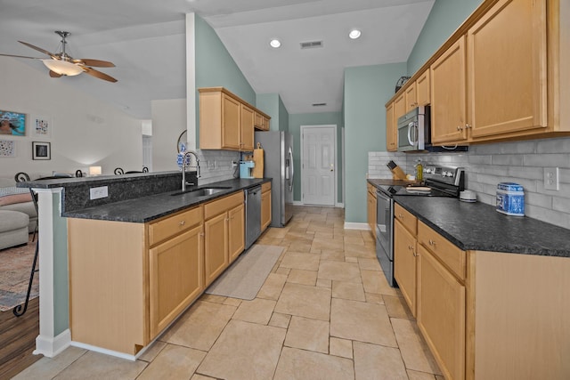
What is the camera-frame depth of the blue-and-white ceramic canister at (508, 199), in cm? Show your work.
Edge pixels: (510, 182), (510, 215)
True size across the line of sight: about 20.5 cm
Size in pixels = 215 - 182 = 33 px
Focal length: about 250 px
Distance from the camera = focal length * true size / size in pixels = 250 * 20.5 / 33 = 155.3 cm
